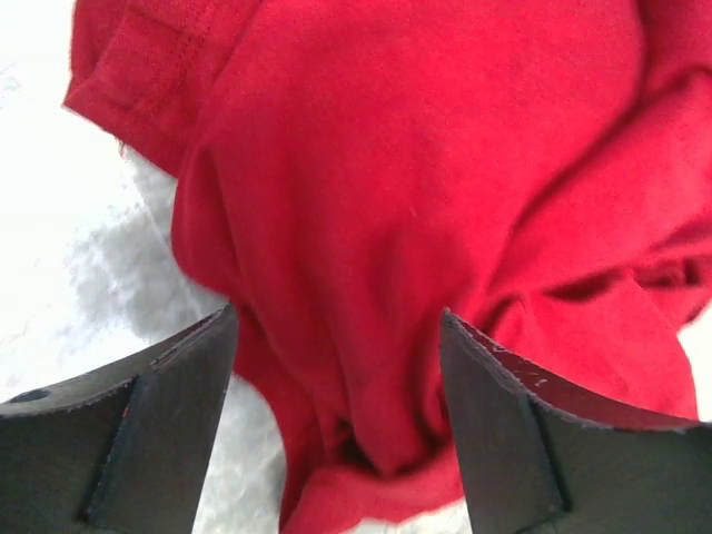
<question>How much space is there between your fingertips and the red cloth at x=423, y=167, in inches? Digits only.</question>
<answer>2.5</answer>
